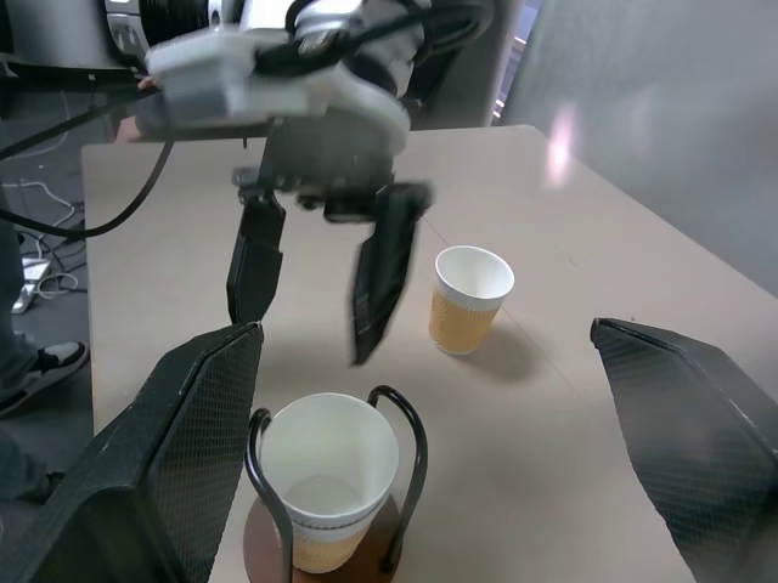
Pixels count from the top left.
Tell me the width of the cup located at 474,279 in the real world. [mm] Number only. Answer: 61
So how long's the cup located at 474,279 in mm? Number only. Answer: 101
